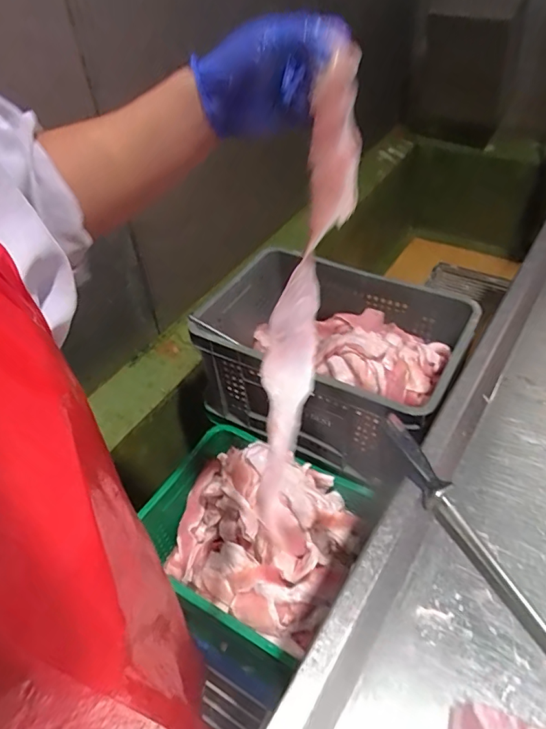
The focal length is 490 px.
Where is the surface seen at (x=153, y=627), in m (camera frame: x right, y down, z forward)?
(-0.112, 0.246, 0.458)

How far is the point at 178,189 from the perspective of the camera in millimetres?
1362

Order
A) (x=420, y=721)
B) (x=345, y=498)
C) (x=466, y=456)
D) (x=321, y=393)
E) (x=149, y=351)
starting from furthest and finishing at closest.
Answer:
(x=149, y=351) → (x=345, y=498) → (x=321, y=393) → (x=466, y=456) → (x=420, y=721)

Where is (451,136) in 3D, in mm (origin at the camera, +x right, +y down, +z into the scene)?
(924, -1174, 2520)

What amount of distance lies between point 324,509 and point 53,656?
2.654 feet

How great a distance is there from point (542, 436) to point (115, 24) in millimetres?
965

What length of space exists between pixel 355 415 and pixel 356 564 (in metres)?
0.43

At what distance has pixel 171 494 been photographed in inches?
44.69

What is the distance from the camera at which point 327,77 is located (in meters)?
0.39

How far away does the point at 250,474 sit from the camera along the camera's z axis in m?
0.99

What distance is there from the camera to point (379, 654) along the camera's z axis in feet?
1.61

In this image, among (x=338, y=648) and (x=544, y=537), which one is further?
(x=544, y=537)

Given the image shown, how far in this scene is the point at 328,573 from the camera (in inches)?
38.10

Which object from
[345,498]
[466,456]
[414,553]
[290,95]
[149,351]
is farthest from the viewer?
[149,351]

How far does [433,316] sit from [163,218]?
0.82m

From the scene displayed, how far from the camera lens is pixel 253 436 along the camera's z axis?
1.13 meters

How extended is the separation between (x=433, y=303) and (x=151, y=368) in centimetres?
71.7

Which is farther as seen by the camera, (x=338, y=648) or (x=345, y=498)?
(x=345, y=498)

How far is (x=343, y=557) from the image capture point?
0.99 meters

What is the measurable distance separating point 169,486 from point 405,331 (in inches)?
26.01

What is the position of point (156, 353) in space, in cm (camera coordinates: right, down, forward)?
(-31.2, -2.9, 131.1)

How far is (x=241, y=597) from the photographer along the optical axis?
972 millimetres

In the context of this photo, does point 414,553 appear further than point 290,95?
Yes
